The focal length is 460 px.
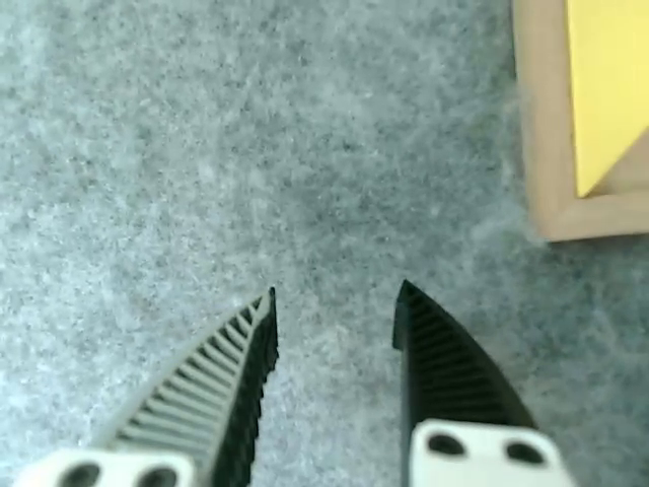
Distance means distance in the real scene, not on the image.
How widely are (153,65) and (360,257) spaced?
8.5 cm

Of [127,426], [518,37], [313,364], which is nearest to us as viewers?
[127,426]

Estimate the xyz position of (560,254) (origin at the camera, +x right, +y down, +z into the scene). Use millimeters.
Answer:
(67, 3, 130)

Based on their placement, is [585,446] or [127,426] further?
[585,446]

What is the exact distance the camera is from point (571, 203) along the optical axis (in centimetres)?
11.8

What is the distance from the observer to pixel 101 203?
0.489 feet

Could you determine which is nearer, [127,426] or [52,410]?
[127,426]

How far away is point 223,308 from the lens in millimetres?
148

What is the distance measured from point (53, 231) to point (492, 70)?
0.145 m

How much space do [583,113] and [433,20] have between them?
1.83 inches

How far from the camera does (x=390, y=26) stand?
0.128 m

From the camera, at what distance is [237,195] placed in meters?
0.142

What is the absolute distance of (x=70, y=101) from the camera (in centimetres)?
14.4

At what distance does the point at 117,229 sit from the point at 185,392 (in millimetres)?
80

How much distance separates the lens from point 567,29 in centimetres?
11.2

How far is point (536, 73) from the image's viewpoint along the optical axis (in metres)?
0.116

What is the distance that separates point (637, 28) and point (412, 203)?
0.068 metres

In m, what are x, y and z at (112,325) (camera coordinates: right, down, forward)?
(-0.070, 0.027, 0.155)

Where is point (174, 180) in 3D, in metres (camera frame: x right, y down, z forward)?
(-0.046, -0.020, 0.144)

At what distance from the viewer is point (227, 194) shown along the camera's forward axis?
0.466 ft

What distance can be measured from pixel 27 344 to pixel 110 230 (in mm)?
53

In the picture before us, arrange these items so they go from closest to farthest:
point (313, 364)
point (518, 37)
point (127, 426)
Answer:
point (127, 426), point (518, 37), point (313, 364)

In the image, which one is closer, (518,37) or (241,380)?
(241,380)
